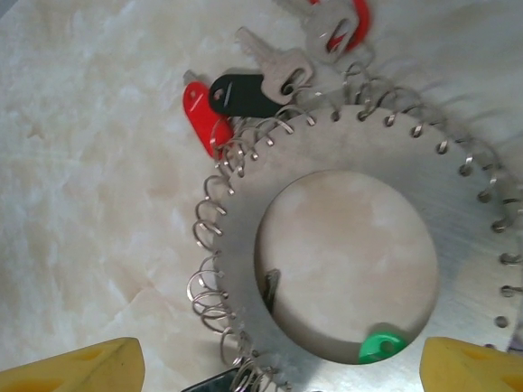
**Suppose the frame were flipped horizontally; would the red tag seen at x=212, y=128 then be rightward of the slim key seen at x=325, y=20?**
Yes

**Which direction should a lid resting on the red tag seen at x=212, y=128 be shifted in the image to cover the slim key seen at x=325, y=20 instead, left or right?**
Right

